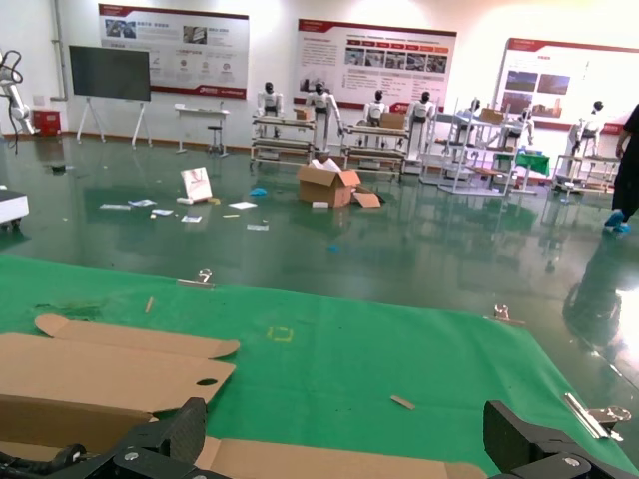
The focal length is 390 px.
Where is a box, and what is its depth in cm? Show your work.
Pixel: (320, 185)
Endpoints: (299, 184), (351, 189)
Size in pixels = sqrt((351 - 299)**2 + (189 - 184)**2) = 52 px
Actual size ~ 58.6 cm
Depth = focal length * actual size / size in pixels = 390 * 58.6 / 52 = 439.5 cm
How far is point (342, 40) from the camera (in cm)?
546.7
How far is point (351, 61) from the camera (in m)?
5.522
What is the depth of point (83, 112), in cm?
613.9
